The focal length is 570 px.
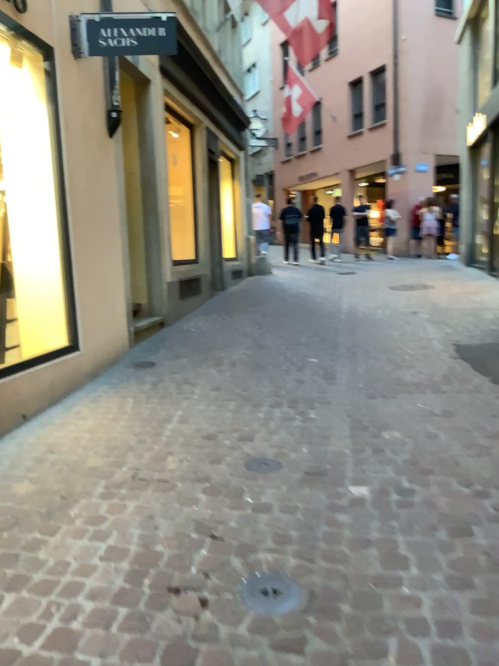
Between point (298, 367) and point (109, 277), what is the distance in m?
1.78

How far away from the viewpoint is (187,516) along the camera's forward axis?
2.37 m

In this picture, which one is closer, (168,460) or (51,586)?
(51,586)

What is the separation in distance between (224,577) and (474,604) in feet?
2.66

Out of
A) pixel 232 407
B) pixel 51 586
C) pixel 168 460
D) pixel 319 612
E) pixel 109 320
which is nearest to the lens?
pixel 319 612

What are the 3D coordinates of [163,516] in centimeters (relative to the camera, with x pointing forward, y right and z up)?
(238, -36, -77)

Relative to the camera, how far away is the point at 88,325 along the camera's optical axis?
14.8 ft

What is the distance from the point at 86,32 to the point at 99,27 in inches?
4.6

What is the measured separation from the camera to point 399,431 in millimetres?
3240

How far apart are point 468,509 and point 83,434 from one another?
7.04ft

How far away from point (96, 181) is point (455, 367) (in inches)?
128

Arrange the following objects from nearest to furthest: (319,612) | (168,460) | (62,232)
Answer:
(319,612) → (168,460) → (62,232)

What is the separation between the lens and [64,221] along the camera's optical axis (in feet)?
13.7

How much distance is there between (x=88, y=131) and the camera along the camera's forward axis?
4511 mm

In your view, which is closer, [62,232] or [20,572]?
[20,572]

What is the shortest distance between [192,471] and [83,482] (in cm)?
52

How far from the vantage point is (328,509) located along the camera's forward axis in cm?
243

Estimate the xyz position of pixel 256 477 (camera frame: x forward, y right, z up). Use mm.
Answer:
(2744, 33, -696)

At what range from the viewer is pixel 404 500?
2454mm

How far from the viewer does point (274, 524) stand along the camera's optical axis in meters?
2.31

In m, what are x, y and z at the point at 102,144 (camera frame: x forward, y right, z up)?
(4.72, -1.23, 1.57)

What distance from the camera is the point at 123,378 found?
454 centimetres

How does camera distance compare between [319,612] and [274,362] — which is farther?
[274,362]
